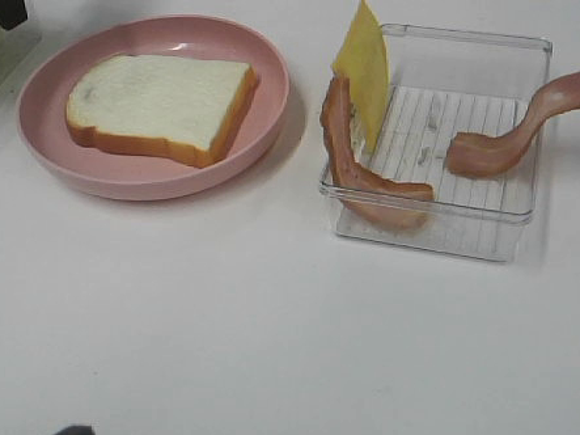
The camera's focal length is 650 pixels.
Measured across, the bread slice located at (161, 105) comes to 13.1 centimetres.
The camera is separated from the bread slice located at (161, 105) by 48.7 centimetres.
